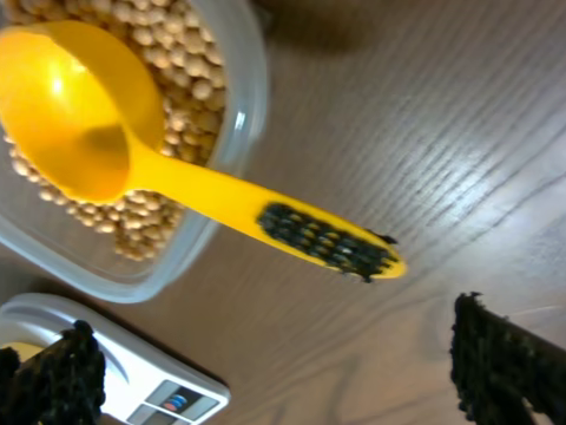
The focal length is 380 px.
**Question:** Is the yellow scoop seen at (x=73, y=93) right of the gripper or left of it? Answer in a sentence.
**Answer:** The answer is left.

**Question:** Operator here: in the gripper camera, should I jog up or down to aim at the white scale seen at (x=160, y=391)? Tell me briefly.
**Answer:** Down, in the image.

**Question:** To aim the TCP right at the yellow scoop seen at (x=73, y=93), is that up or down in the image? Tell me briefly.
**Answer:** Up from the camera's view.

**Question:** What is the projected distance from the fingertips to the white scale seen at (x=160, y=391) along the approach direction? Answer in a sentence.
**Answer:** It's 0.178 meters.

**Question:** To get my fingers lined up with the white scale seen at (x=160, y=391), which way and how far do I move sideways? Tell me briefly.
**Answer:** Best guess: 0.095 meters left.

